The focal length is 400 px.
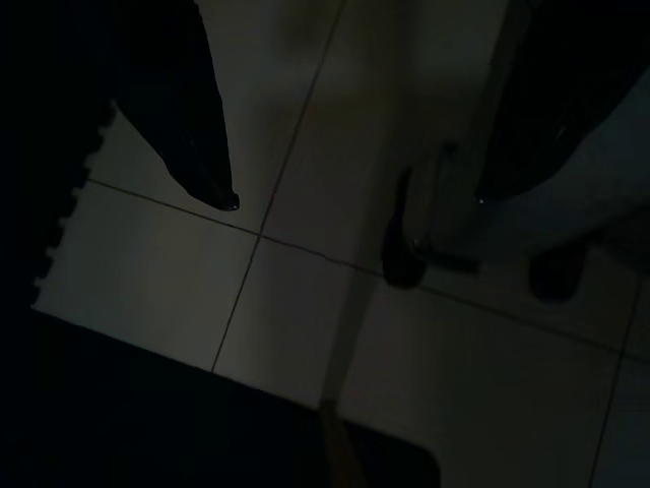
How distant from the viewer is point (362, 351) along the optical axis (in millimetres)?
636

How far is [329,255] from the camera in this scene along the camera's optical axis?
2.154 feet

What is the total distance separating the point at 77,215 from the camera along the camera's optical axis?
711 millimetres

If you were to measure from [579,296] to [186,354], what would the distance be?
62.7 centimetres

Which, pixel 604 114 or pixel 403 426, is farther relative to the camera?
pixel 403 426

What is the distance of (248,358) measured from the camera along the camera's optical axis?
2.139 feet

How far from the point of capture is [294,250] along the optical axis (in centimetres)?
66.4

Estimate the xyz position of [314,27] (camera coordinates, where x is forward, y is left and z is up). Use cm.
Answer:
(69.4, 1.8, 38.4)

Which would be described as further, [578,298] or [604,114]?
[578,298]

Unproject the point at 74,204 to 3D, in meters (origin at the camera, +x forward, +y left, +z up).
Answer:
(0.717, 0.446, 0.082)

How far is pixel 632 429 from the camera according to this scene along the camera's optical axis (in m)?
0.59

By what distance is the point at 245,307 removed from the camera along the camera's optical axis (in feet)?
2.17

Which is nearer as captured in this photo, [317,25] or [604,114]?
[604,114]

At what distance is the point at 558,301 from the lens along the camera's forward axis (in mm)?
614

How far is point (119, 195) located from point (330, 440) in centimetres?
53.6

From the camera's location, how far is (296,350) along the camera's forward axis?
64.6cm

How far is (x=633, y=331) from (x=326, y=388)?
0.47m

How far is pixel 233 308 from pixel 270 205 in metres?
0.18

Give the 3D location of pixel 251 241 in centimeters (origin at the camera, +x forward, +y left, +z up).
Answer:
(67.2, 12.2, 1.5)

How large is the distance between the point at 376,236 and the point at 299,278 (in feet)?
0.47

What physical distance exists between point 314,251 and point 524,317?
0.34m
